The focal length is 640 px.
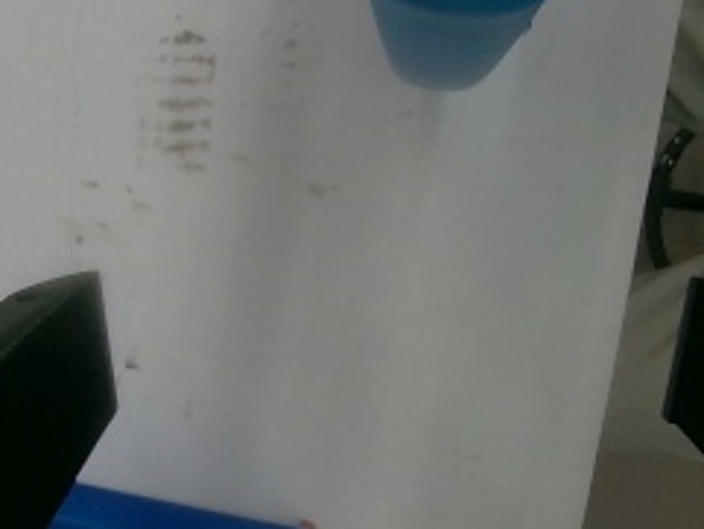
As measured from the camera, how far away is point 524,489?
0.34m

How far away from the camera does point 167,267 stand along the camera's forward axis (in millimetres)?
344

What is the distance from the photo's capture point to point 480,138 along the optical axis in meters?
0.32

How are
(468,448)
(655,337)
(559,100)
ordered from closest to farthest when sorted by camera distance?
(559,100) < (468,448) < (655,337)

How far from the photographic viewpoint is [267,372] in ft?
1.13

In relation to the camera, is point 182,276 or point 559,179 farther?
point 182,276

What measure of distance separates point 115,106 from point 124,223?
6.3 cm

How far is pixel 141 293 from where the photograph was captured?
0.35 meters

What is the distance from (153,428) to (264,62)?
211 millimetres

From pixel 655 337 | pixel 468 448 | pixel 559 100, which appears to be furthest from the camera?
pixel 655 337

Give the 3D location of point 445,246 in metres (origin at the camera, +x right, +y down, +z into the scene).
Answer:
(0.047, -0.009, 0.328)

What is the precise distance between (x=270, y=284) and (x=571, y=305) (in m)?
0.16

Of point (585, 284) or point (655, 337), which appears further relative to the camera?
point (655, 337)

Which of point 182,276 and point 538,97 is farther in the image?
point 182,276

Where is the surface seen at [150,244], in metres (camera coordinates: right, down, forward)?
(-0.111, -0.011, 0.344)

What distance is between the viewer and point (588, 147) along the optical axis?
0.32m

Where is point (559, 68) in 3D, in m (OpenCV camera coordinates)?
(0.100, -0.095, 0.314)

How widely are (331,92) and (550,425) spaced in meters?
0.21

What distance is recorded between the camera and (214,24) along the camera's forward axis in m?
0.33

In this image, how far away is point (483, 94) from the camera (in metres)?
0.32

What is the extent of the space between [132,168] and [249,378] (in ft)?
0.43

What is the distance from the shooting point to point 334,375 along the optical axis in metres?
0.34

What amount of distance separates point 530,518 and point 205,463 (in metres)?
0.18
